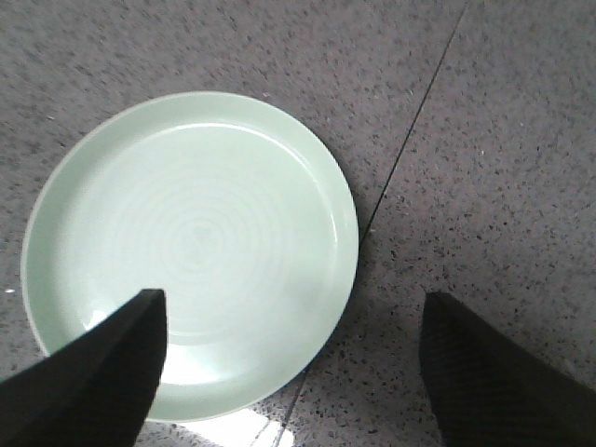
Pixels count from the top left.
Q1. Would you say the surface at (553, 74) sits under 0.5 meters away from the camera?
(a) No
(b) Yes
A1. b

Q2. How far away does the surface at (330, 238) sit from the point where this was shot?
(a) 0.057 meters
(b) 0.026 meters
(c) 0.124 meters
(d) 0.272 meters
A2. d

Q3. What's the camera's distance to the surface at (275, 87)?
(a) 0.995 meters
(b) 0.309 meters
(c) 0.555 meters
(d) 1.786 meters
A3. b

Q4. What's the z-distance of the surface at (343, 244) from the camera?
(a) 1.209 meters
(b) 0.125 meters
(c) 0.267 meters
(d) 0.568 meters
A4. c

